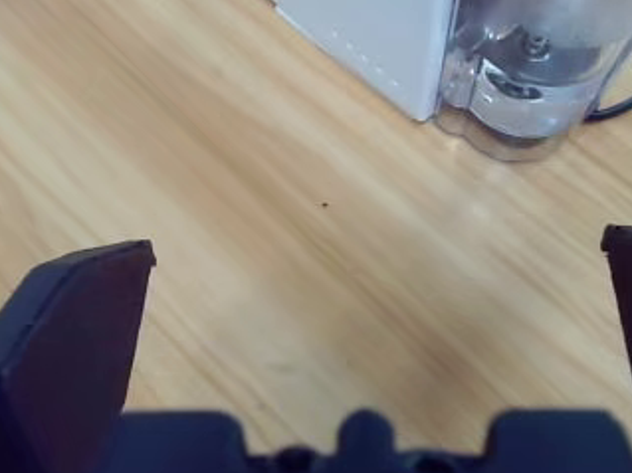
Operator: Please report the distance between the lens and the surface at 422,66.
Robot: roughly 11.7in
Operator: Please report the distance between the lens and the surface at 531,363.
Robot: roughly 10.9in
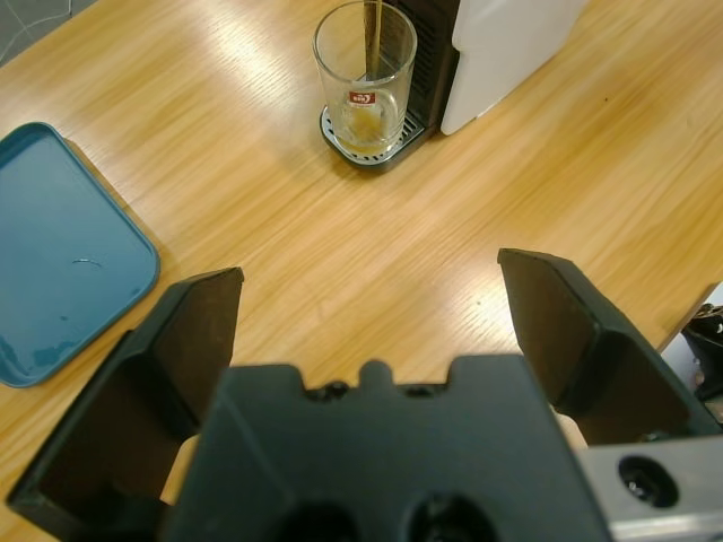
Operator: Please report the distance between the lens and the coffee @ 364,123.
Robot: roughly 10.4in
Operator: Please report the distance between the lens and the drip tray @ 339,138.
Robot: roughly 11.7in
